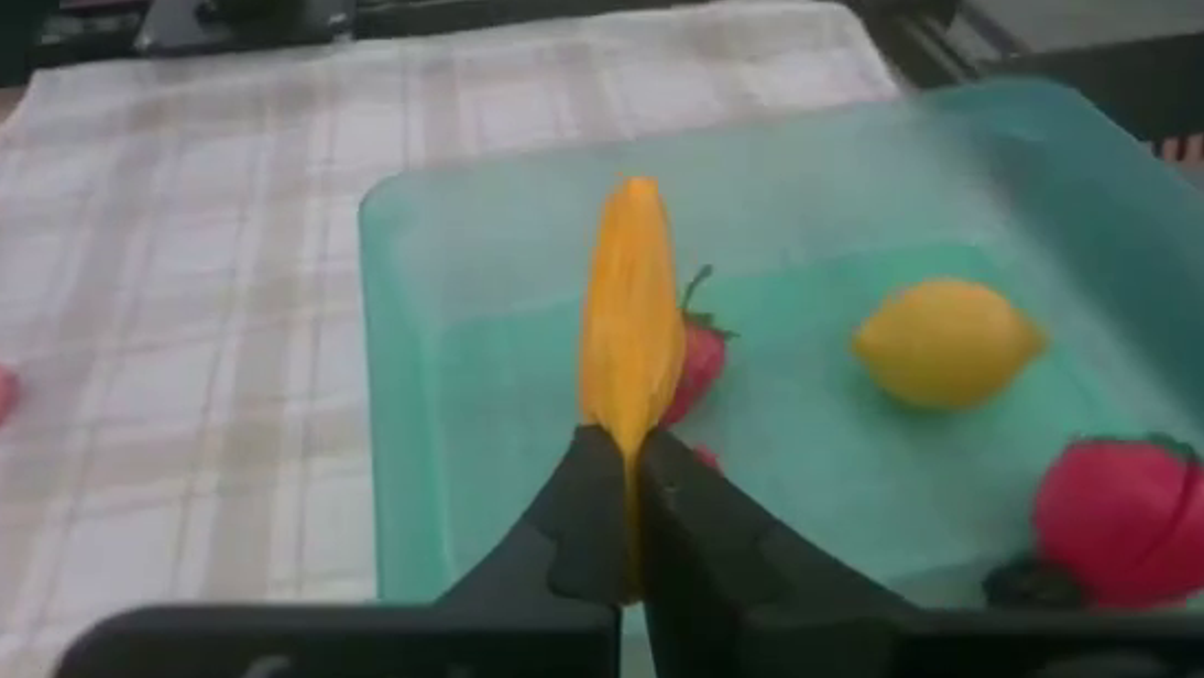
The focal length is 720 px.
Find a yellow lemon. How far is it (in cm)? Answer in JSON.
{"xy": [949, 342], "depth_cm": 22.5}
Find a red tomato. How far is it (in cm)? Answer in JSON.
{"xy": [1123, 514], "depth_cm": 18.8}
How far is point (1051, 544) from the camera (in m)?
0.205
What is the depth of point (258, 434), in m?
0.257
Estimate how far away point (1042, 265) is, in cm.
28.1
